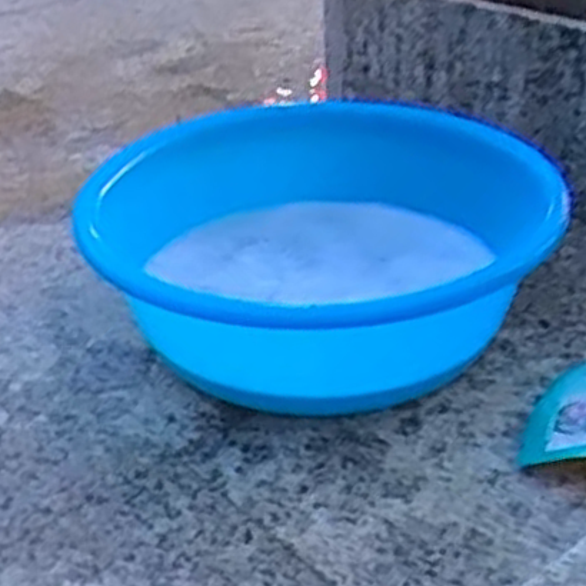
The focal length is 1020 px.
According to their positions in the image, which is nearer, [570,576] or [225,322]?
[570,576]

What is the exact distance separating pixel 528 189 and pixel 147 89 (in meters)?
0.709

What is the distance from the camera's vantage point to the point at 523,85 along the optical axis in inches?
40.16

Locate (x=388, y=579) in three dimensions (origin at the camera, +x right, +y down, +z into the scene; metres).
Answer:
(0.059, 0.177, 0.626)

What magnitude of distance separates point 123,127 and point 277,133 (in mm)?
336

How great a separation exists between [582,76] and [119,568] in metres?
0.649

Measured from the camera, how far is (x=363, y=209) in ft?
3.146

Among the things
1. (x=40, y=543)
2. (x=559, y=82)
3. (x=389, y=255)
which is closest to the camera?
(x=40, y=543)

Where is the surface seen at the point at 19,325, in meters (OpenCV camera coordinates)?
(-0.244, 0.028, 0.894)

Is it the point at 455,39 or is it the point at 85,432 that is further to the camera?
the point at 455,39

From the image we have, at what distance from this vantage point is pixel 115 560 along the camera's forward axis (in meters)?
0.647

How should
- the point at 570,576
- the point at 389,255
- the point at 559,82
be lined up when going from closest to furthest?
the point at 570,576
the point at 389,255
the point at 559,82

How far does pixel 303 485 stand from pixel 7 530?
0.206m

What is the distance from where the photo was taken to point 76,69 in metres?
1.498

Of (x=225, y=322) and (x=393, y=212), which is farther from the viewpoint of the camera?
(x=393, y=212)

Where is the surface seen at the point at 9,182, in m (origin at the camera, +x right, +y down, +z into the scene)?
(-0.328, -0.128, 1.167)

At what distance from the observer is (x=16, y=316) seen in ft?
2.975

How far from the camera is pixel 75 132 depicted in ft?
4.229

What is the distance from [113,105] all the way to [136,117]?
0.232ft

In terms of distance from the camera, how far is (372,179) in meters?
0.981

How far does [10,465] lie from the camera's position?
2.401 feet

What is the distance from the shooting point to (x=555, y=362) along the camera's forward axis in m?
0.822

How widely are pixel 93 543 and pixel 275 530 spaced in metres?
0.121
